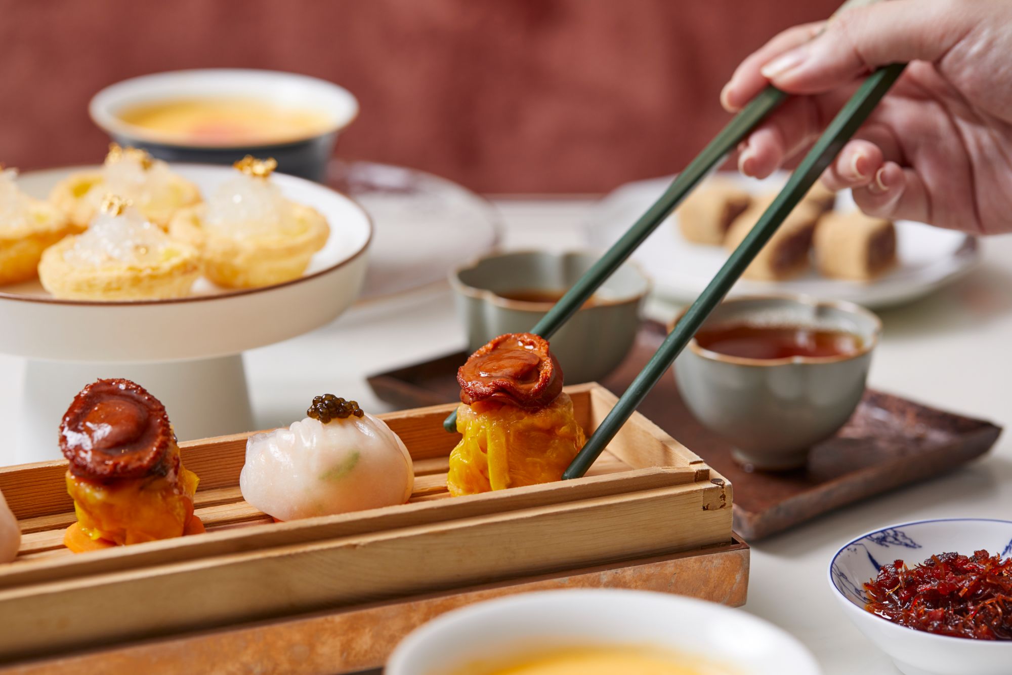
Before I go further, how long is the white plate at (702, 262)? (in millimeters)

Around 187 millimeters long.

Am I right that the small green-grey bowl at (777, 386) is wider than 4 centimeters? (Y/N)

Y

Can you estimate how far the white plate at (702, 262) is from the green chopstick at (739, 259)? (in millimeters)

It comes to 321 millimeters.

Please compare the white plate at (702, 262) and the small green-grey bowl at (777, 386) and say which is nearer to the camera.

The closer one is the small green-grey bowl.

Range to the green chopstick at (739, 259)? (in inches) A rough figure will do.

Maybe 19 inches.

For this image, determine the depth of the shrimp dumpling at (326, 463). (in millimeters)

Its depth is about 448 millimeters.

